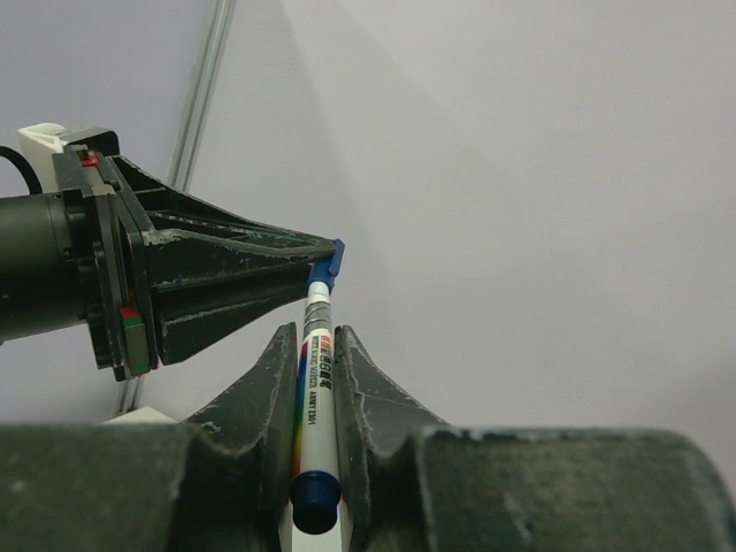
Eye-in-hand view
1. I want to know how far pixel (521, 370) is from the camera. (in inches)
Around 29.0 in.
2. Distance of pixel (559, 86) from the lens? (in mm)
Around 708 mm.
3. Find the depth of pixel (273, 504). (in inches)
Around 2.9 in.
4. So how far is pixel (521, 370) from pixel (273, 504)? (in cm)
Around 71.2 cm.
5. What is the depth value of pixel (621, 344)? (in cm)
Around 70.0 cm.
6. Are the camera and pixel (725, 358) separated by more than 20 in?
Yes.
